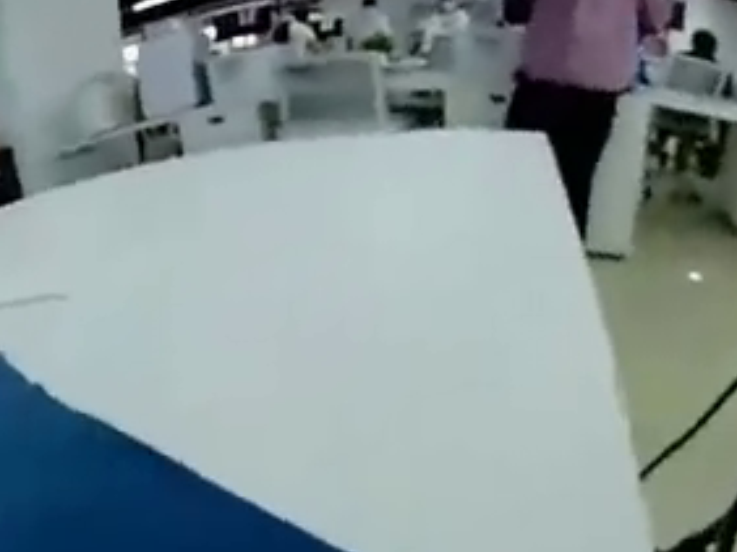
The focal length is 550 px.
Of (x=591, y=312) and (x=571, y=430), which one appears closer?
(x=571, y=430)

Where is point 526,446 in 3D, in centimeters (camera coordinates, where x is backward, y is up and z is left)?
(-21.3, -6.9, -6.5)

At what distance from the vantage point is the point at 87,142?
2.588 m

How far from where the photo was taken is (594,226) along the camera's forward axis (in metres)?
2.273

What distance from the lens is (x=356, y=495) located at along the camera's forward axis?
199 mm

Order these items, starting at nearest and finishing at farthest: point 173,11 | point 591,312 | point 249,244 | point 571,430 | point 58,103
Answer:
point 571,430 < point 591,312 < point 249,244 < point 58,103 < point 173,11

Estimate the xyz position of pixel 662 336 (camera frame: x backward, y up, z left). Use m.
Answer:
(-1.724, -0.159, -1.007)

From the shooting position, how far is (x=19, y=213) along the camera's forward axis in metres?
0.964

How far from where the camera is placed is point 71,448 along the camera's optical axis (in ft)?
0.798

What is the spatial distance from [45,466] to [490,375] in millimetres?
227

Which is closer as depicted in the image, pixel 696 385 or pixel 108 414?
pixel 108 414

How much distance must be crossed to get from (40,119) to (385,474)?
10.579ft

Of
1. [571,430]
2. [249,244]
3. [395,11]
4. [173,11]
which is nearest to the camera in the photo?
[571,430]

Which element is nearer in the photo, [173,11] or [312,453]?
[312,453]

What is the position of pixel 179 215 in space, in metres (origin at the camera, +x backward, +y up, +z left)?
(-0.628, 0.081, 0.220)

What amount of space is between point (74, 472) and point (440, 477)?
171mm

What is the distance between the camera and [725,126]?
266.6 centimetres

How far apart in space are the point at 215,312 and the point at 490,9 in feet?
19.109

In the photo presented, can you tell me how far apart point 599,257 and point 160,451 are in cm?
233.8

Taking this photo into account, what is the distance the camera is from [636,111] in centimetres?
201.5

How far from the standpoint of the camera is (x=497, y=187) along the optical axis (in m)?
0.574

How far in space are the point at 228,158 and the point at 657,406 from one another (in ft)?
4.232

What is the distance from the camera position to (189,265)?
465mm
